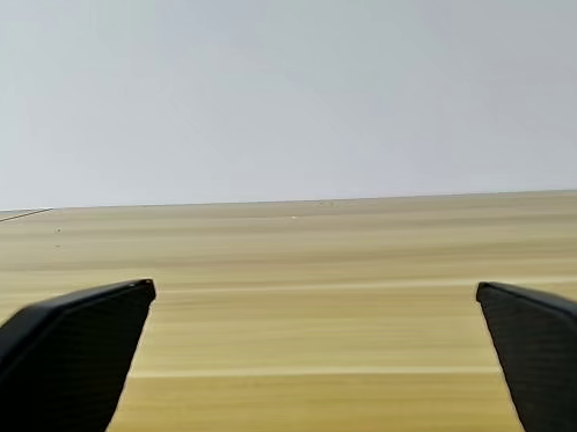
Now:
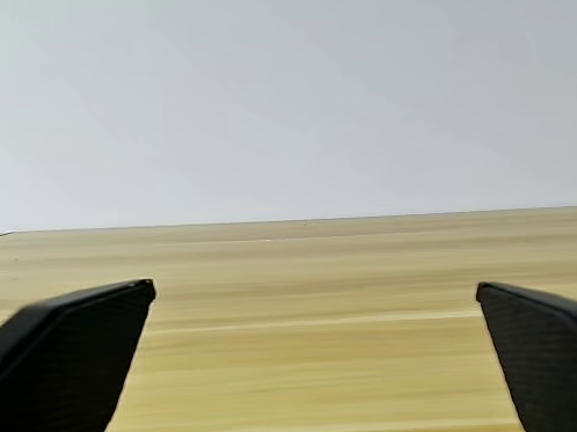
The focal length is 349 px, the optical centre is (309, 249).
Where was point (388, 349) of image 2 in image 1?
[398, 310]
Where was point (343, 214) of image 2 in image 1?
[364, 195]
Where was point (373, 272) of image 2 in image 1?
[390, 247]
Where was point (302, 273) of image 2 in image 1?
[321, 247]
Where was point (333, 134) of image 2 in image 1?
[355, 115]
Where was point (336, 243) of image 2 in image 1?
[355, 221]
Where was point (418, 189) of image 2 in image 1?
[440, 170]
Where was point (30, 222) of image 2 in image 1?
[71, 199]
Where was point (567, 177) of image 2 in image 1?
out of view
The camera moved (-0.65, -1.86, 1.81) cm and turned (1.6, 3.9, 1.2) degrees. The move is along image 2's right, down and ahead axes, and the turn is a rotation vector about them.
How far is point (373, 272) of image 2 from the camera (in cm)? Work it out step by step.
In image 1: (390, 247)
Lens distortion: small
Corrected for the turn = (390, 247) rotated by (-1.6, -3.9, -1.2) degrees = (365, 255)
Parallax in y = 255 − 272 = -17 px
Pixels from centre = 255 − 249 = 6 px
Depth = (focal length × move down − pixels from centre × move ahead) / parallax = (349 × (-1.86) − 6 × 1.81) / (-17) = (-649.14 − 10.86) / (-17) = -660 / (-17) = 38.8 cm
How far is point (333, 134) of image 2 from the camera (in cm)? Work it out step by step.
In image 1: (355, 115)
Lens distortion: small
Corrected for the turn = (355, 115) rotated by (-1.6, -3.9, -1.2) degrees = (328, 126)
Parallax in y = 126 − 134 = -8 px, too small to triangulate
Depth by eye ≈ 54.3 cm
